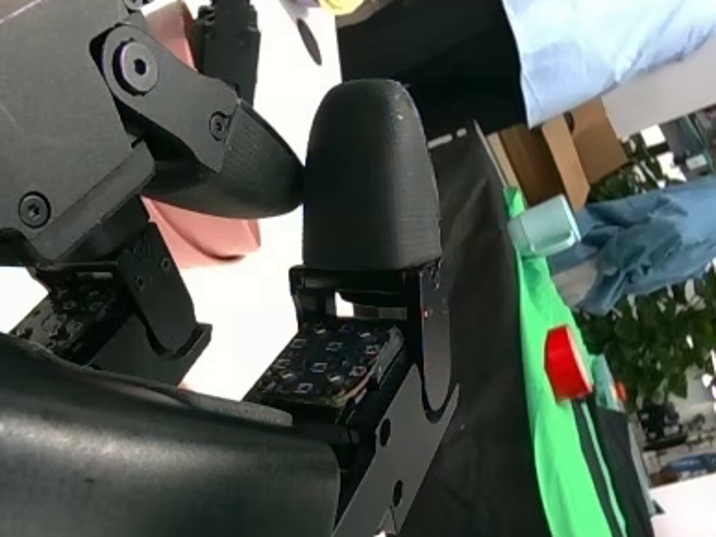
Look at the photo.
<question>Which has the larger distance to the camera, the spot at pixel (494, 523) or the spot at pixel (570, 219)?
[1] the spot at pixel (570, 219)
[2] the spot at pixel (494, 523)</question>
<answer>1</answer>
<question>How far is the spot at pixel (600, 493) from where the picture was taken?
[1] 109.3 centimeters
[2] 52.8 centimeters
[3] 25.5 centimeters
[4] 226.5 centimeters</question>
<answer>1</answer>
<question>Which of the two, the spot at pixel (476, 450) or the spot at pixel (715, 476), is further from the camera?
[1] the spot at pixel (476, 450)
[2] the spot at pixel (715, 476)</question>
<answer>2</answer>
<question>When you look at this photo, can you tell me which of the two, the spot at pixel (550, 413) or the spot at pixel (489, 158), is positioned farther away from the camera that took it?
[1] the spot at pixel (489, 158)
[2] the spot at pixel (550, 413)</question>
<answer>1</answer>
